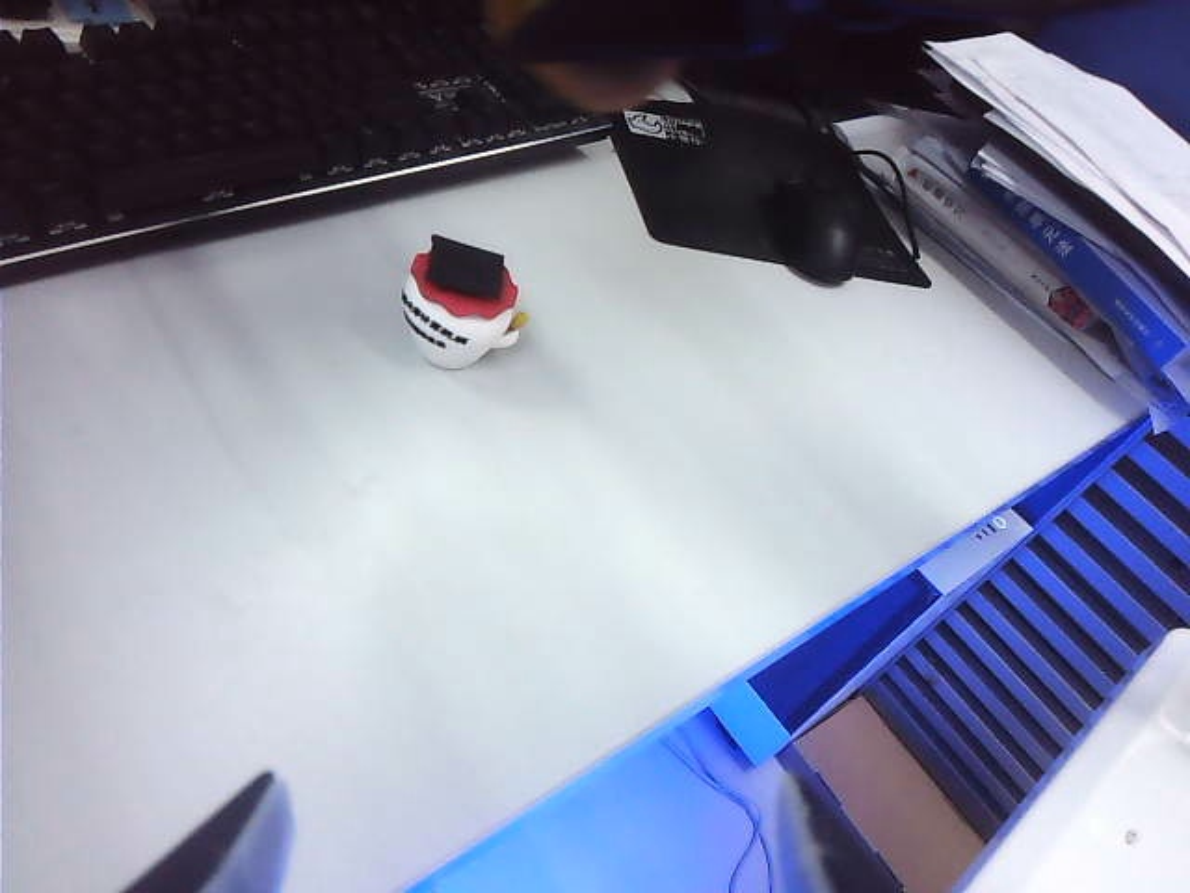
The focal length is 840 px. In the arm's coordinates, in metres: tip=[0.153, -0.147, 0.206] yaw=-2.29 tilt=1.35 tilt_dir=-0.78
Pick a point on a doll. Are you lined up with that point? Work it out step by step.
Doll: pixel (460, 309)
Spot straight below the gripper: below the picture
Gap right in the picture ≈ -0.027 m
Gap up in the picture ≈ 0.283 m
Picture right, in the arm's axes = (cos(yaw), sin(yaw)) = (cos(-2.29), sin(-2.29)) = (-0.659, -0.752)
Picture up, in the arm's axes = (-sin(yaw), cos(yaw)) = (0.752, -0.659)
Move = gap right × picture right + gap up × picture up = -0.027 × (-0.659, -0.752) + 0.283 × (0.752, -0.659) = (0.231, -0.166) m
Target = tip + move = (0.153, -0.147) + (0.231, -0.166) = (0.384, -0.313) m
Length of the move = √(0.231² + (-0.166)²) = 0.284 m
Lined up (within 0.02 m)? 0.284 ≥ 0.02, so no
